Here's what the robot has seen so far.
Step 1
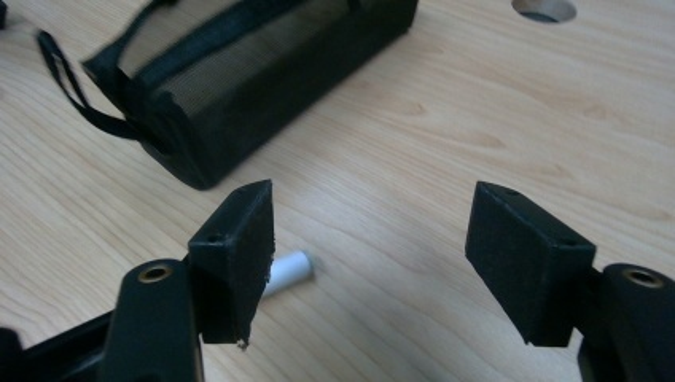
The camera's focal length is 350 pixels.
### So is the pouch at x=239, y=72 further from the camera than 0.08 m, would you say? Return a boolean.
true

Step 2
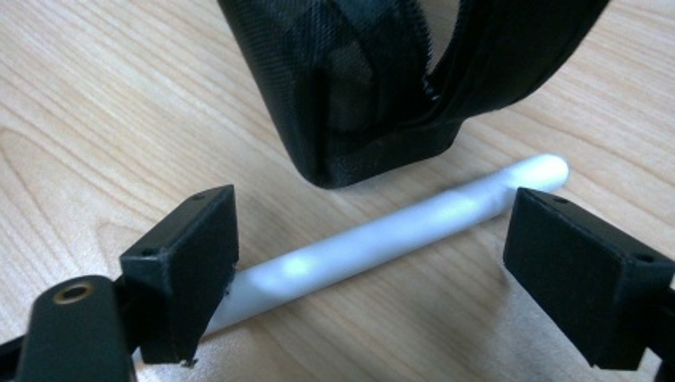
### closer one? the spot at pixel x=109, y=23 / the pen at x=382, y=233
the pen at x=382, y=233

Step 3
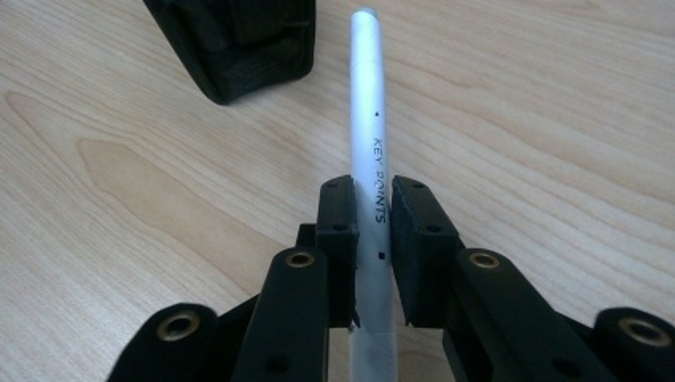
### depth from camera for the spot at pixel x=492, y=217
0.143 m

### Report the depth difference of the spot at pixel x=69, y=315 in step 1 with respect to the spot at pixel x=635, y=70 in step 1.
-0.086 m

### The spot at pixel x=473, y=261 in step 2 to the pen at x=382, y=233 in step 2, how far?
0.031 m

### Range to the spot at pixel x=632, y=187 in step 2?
0.115 m

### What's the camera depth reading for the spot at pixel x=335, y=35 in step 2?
0.062 m

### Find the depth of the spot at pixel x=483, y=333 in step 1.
0.141 m

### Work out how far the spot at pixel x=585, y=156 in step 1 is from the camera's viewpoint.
0.193 m

